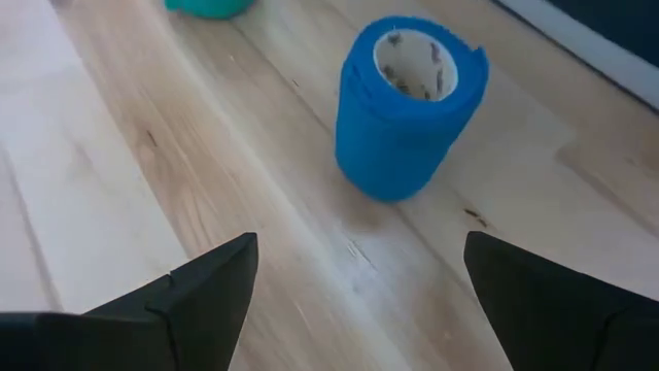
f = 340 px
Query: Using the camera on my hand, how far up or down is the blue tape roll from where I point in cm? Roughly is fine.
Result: Up by 4 cm.
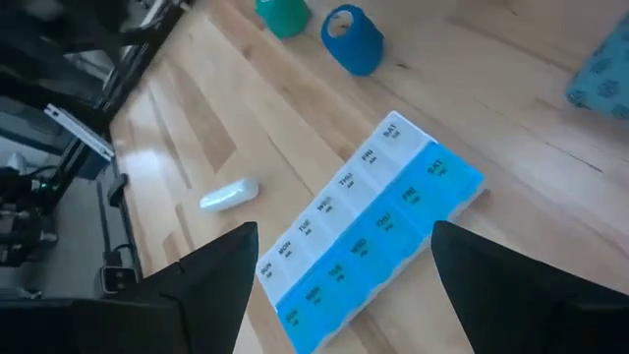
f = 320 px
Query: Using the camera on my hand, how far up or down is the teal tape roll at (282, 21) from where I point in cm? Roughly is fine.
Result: Up by 10 cm.
